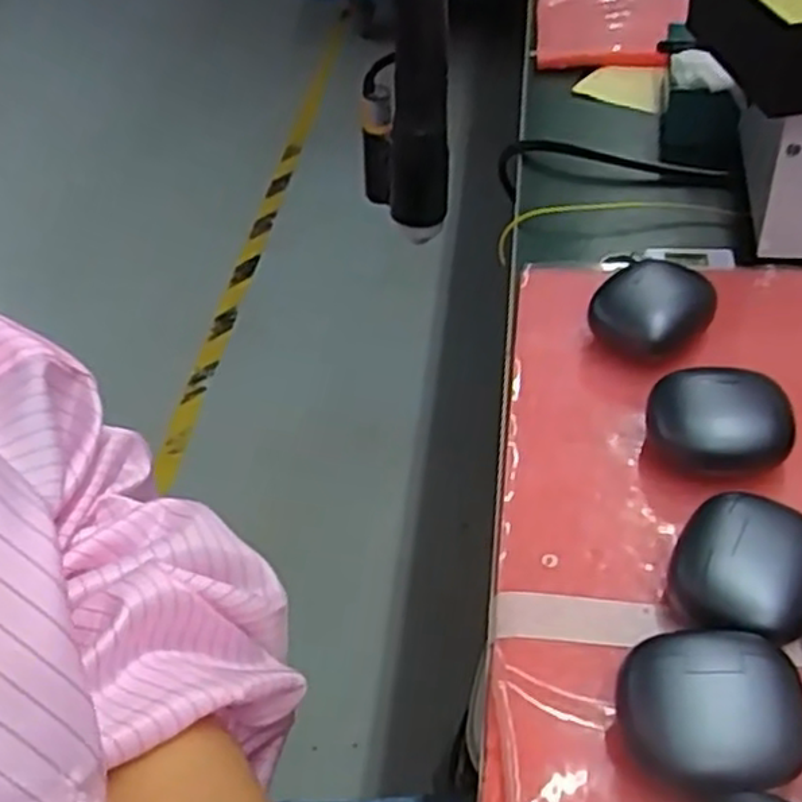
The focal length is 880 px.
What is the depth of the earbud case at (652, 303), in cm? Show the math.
Edges: (587, 308), (716, 308)
True span ≈ 6.0 cm
Span in the image = 716 − 587 = 129 px
Depth = focal length × true span ÷ span in the image = 880 × 6.0 ÷ 129 = 40.9 cm
